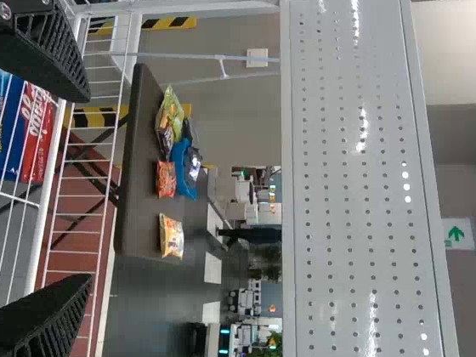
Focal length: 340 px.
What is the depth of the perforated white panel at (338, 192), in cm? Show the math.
Real size ≈ 19.3 cm
Opposite edges: (282, 195), (437, 187)
Size in the image = √((437 - 282)² + (195 - 187)²) = 155 px
Distance = focal length × real size / size in the image = 340 × 19.3 / 155 = 42.3 cm
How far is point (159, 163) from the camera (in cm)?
142.0
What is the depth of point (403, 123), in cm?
44.4
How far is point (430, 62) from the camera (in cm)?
152.5
